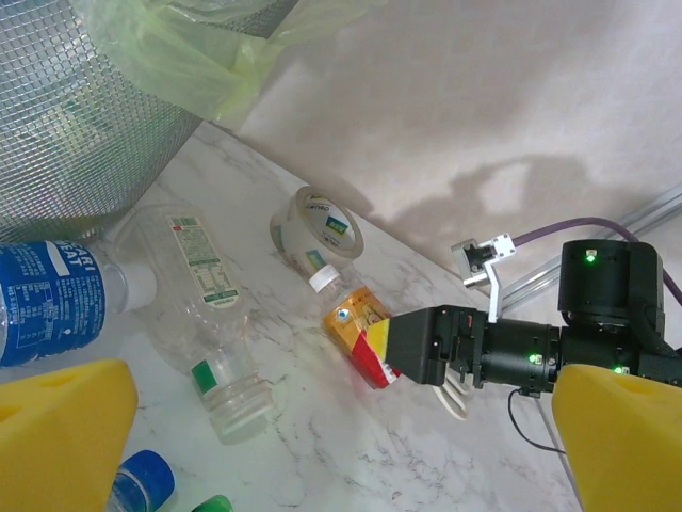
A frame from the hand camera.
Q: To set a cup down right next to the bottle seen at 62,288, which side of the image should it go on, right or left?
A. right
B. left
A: B
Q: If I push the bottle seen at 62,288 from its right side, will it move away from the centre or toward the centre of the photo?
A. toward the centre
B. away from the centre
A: B
